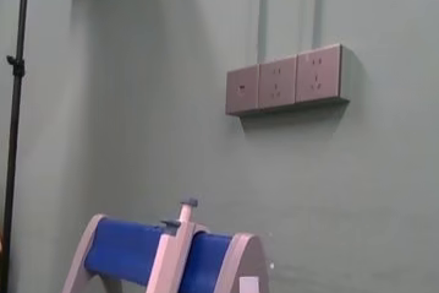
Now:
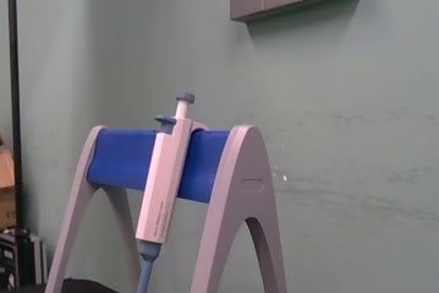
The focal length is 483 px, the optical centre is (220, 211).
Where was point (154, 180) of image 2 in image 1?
[157, 280]
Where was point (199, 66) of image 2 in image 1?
[193, 152]
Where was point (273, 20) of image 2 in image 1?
[265, 117]
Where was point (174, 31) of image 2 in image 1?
[170, 117]
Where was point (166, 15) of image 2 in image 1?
[164, 102]
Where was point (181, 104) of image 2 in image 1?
[185, 208]
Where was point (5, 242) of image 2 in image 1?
out of view
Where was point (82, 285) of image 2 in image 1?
out of view
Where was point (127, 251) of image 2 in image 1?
out of view
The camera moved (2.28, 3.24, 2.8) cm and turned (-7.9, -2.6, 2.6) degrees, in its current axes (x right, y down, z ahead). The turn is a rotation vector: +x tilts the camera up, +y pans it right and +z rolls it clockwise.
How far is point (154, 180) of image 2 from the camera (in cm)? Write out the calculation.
Match in image 1: (157, 280)
Lens distortion: small
Without the rotation = (157, 280) rotated by (7.9, 2.6, -2.6) degrees = (181, 215)
Disparity in y = 215 - 180 = 35 px
Pixels from centre = 215 - 211 = 4 px
Depth = (focal length × move down - pixels from centre × move ahead) / disparity = (483 × 3.24 - 4 × 2.8) / 35 = (1564.92 - 11.2) / 35 = 1553.72 / 35 = 44.4 cm
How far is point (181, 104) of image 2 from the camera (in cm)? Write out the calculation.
Match in image 1: (185, 208)
Lens distortion: small
Without the rotation = (185, 208) rotated by (7.9, 2.6, -2.6) degrees = (205, 142)
Disparity in y = 142 - 104 = 38 px
Pixels from centre = 142 - 211 = -69 px
Depth = (focal length × move down - pixels from centre × move ahead) / disparity = (483 × 3.24 - (-69) × 2.8) / 38 = (1564.92 - (-193.2)) / 38 = 1758.12 / 38 = 46.3 cm
